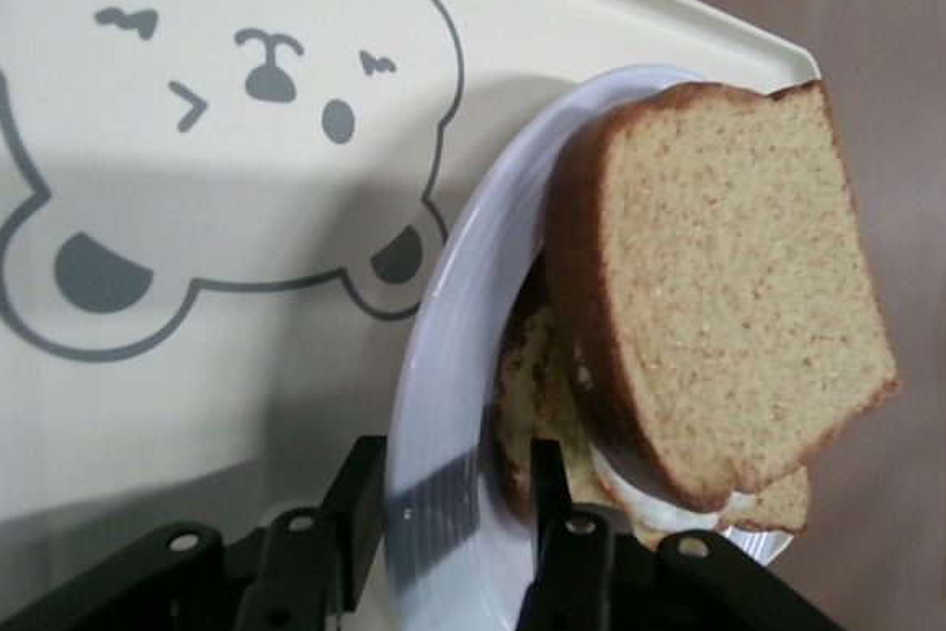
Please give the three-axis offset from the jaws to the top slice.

right 7 centimetres, up 4 centimetres and forward 1 centimetre

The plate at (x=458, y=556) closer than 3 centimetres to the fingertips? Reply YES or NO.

YES

